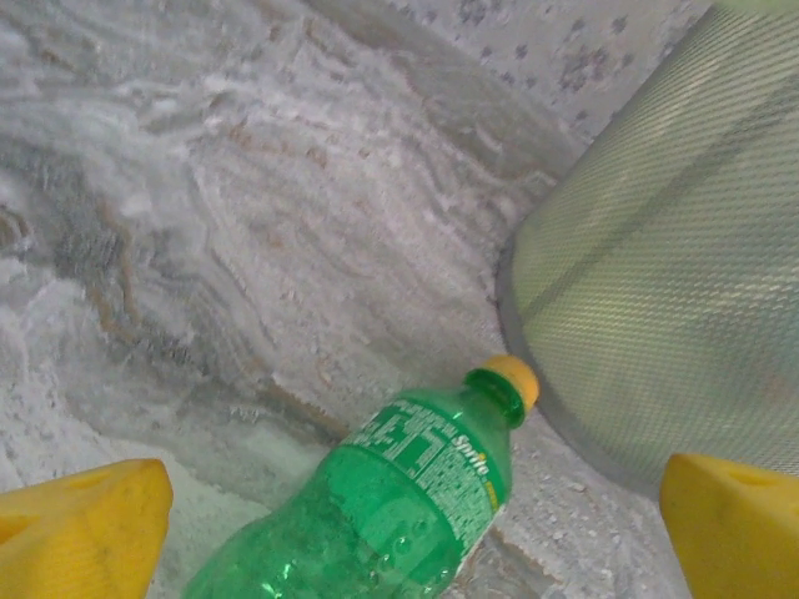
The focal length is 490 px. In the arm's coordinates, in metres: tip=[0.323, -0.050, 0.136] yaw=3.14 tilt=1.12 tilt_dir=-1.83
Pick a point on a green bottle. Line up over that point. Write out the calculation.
Green bottle: pixel (400, 499)
Where the gripper would land: (305, 540)
Error right in the image ≈ 0.026 m
Error up in the image ≈ 0.012 m
Image right, in the arm's axes = (cos(yaw), sin(yaw)) = (cos(3.14), sin(3.14)) = (-1.000, 0.002)
Image up, in the arm's axes = (-sin(yaw), cos(yaw)) = (-0.002, -1.000)
Move = error right * image right + error up * image up = 0.026 * (-1.000, 0.002) + 0.012 * (-0.002, -1.000) = (-0.026, -0.012) m
Goal = tip + move = (0.323, -0.050) + (-0.026, -0.012) = (0.297, -0.062) m
Length of the move = sqrt((-0.026)^2 + (-0.012)^2) = 0.029 m
Lined up to begin with (within 0.02 m)? 0.029 >= 0.02, so no
